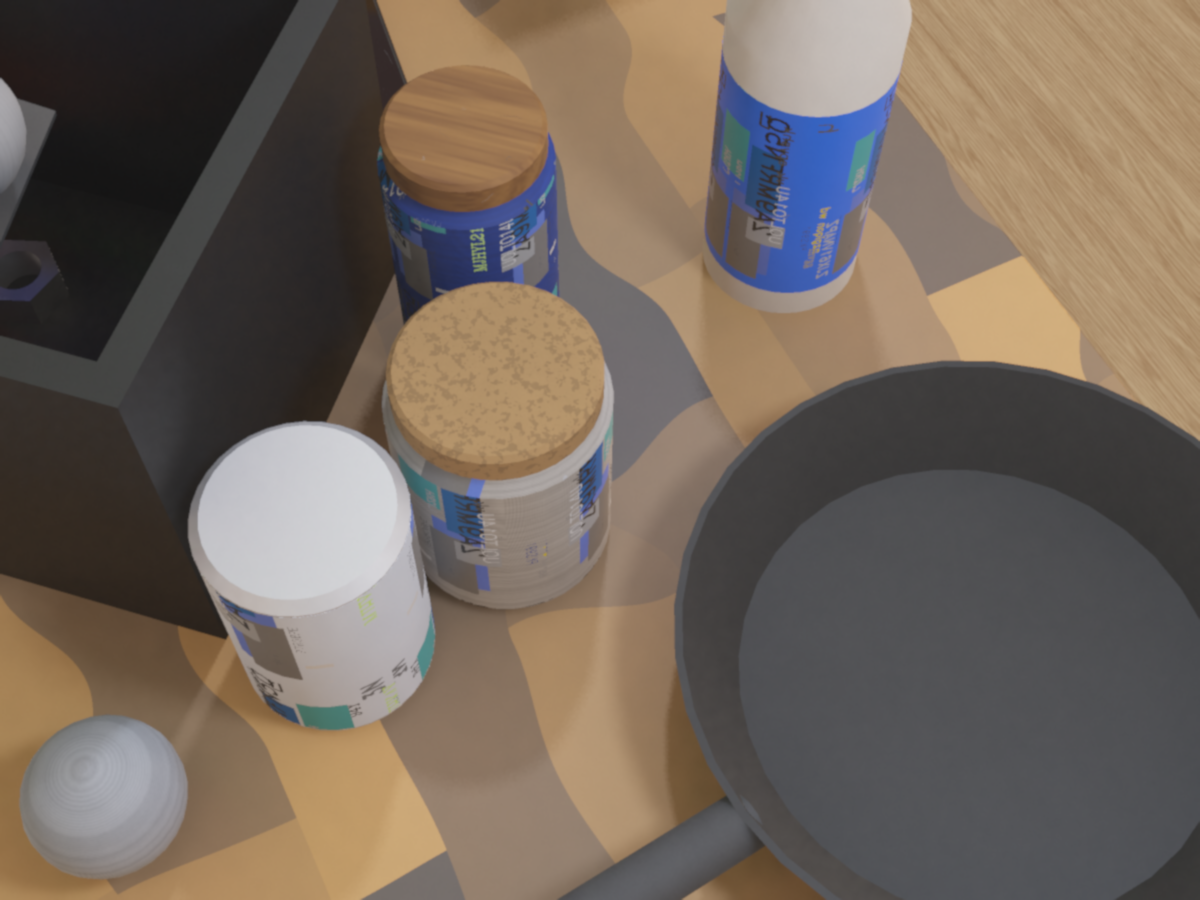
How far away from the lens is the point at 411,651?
59.0 cm

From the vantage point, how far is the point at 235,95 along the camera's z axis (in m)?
0.649

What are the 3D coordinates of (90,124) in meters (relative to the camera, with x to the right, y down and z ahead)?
(-0.220, -0.140, 0.696)

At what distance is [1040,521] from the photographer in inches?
25.84

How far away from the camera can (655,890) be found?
1.744 feet

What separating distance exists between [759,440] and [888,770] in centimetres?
13.4

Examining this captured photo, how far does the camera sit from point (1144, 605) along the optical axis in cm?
63.7

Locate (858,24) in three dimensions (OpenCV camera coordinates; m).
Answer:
(0.093, -0.153, 0.579)

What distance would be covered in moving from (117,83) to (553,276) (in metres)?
0.198

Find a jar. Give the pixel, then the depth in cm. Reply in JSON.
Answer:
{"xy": [468, 184], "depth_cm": 57.5}

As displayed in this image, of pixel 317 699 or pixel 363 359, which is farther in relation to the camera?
pixel 363 359

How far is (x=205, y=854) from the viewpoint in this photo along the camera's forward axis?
58.8 centimetres

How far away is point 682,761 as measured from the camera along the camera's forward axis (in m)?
0.607

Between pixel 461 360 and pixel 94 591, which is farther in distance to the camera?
pixel 94 591

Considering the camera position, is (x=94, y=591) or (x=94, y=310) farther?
(x=94, y=310)

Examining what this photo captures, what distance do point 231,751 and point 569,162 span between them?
31.5 centimetres

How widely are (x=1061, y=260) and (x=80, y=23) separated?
142.8 centimetres

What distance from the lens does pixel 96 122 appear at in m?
0.693

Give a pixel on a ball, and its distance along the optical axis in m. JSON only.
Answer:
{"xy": [103, 797], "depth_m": 0.543}
